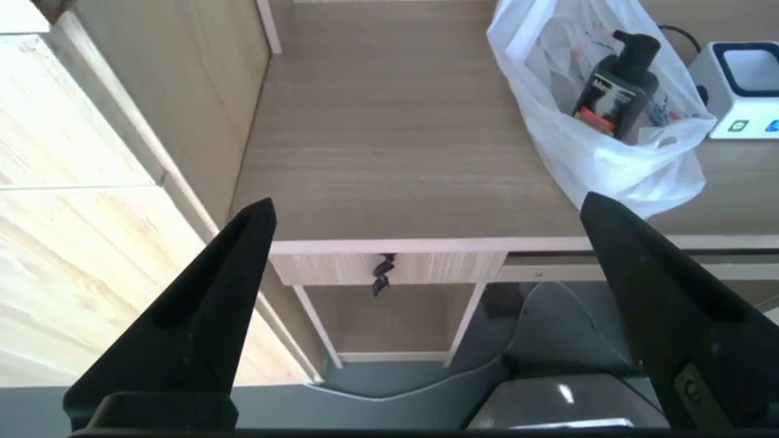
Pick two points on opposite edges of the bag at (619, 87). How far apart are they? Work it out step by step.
Actual span ≈ 17.9 cm
Opposite edges: (529, 133), (678, 58)
Span in the image = √((678 − 529)² + (133 − 58)²) = 167 px
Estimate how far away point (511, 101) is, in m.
0.546
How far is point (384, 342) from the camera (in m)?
0.972
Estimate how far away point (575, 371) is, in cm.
103.2
